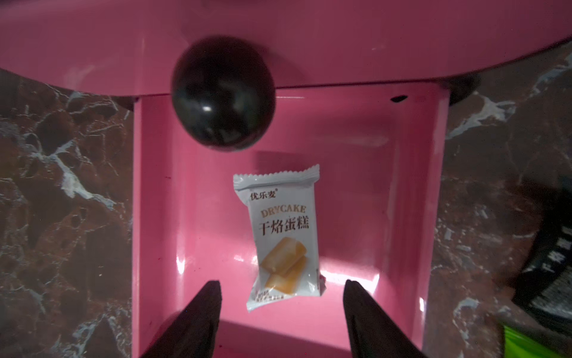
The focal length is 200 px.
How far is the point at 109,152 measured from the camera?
0.615ft

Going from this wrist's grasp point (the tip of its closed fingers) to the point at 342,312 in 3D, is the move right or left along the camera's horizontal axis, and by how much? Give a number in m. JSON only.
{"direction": "right", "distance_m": 0.042}

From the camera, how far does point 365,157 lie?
13.5cm

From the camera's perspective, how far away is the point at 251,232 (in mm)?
151

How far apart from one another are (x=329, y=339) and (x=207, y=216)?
0.123 metres

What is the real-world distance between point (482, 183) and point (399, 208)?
0.180ft

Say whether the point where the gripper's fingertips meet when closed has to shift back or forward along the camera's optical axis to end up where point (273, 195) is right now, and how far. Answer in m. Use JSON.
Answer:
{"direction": "forward", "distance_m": 0.024}

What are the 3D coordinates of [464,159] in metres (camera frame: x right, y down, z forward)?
(0.120, -0.010, 0.131)

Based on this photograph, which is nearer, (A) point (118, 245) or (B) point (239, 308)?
(B) point (239, 308)

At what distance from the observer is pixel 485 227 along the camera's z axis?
0.129 m

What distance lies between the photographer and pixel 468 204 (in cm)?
13.1

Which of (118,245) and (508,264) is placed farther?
(118,245)

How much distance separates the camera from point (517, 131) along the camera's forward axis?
12.5cm

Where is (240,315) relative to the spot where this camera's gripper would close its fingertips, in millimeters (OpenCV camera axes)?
(-32, 50, 60)

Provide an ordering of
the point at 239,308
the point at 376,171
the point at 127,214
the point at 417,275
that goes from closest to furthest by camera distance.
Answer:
the point at 417,275
the point at 376,171
the point at 239,308
the point at 127,214

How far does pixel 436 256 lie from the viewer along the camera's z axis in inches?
5.29

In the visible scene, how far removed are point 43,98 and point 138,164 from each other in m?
0.179

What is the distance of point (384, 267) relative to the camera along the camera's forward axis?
13.6cm

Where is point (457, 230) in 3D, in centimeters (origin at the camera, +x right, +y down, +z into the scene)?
(11.6, 3.3, 13.2)

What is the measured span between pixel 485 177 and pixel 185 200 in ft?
0.695

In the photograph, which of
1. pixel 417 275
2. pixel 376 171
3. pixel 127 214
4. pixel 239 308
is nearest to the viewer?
pixel 417 275

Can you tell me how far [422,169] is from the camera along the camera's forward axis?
10.8cm

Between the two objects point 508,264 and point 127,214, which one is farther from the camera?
point 127,214

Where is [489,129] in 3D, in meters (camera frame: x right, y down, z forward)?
(0.133, -0.028, 0.128)

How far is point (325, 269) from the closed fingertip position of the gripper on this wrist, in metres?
0.058

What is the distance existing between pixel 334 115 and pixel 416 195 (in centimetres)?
6.7

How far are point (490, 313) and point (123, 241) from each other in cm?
28.6
